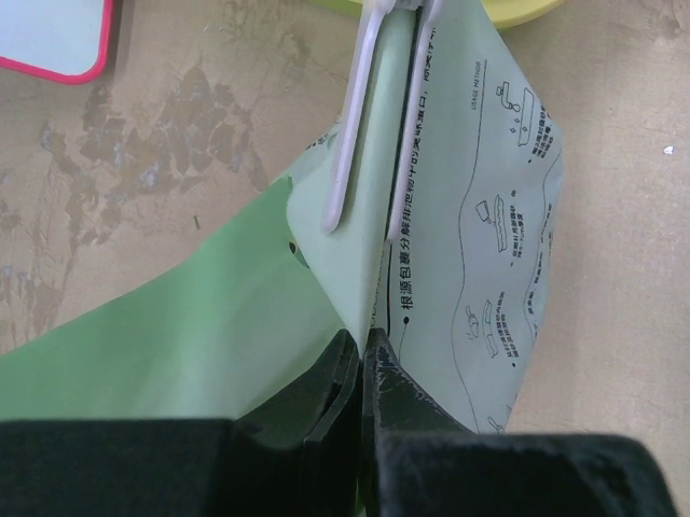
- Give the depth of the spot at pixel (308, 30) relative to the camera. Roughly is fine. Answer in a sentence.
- The distance between the camera and the spot at pixel (308, 30) comes out to 34 centimeters.
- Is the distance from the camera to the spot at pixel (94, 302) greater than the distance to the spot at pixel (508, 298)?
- Yes.
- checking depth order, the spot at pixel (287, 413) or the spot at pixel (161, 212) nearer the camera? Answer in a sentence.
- Looking at the spot at pixel (287, 413) and the spot at pixel (161, 212), what sits nearer the lens is the spot at pixel (287, 413).
